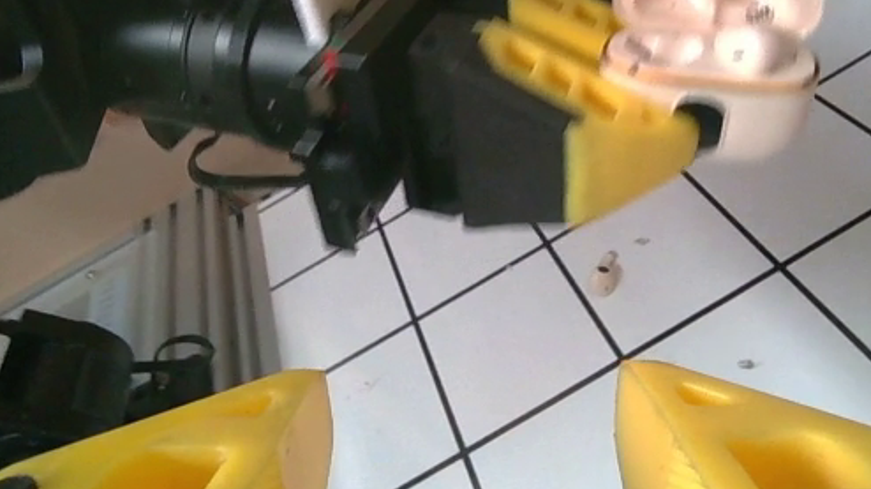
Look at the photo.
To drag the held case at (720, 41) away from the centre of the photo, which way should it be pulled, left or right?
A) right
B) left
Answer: A
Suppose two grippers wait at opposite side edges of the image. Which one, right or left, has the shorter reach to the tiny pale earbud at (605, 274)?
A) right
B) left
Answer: A
